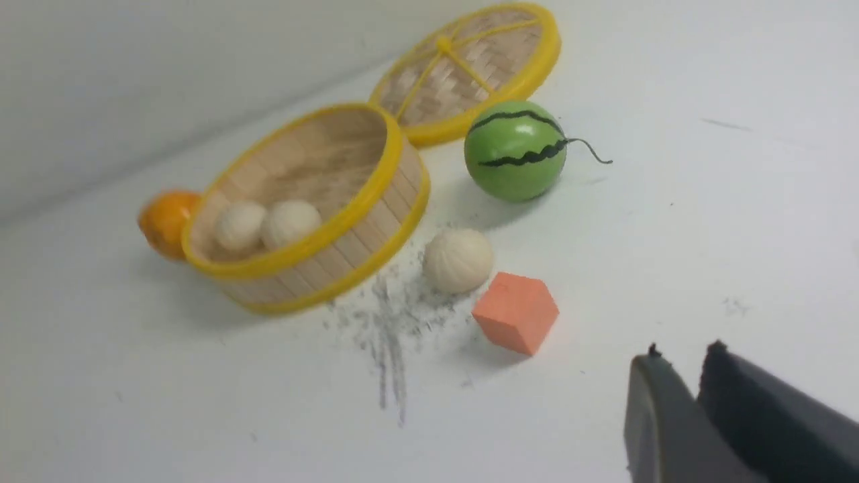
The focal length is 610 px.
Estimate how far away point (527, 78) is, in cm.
55.7
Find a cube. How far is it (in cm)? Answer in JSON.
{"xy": [514, 312], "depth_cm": 36.8}
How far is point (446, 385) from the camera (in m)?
0.396
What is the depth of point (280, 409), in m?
0.443
